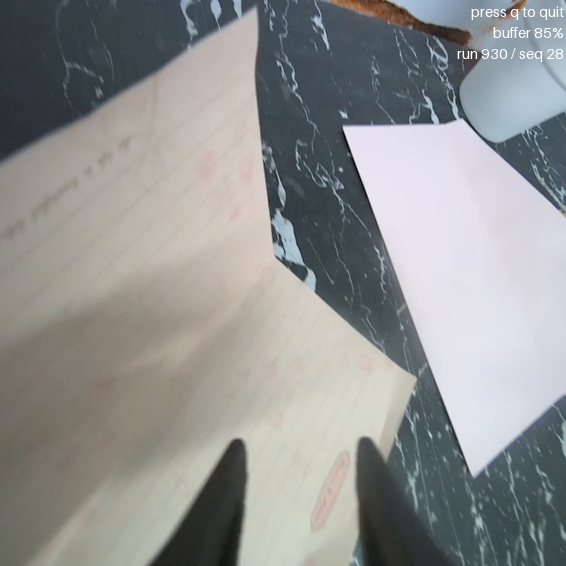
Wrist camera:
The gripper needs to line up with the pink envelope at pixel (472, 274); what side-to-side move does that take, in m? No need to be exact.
Right 0.12 m.
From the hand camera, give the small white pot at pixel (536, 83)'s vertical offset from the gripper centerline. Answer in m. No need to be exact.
Up 0.10 m.
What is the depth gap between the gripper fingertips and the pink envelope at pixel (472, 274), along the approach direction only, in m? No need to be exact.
Roughly 0.14 m.
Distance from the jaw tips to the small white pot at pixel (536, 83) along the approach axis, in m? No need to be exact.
Roughly 0.21 m.
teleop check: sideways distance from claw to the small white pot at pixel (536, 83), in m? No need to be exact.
Right 0.17 m.
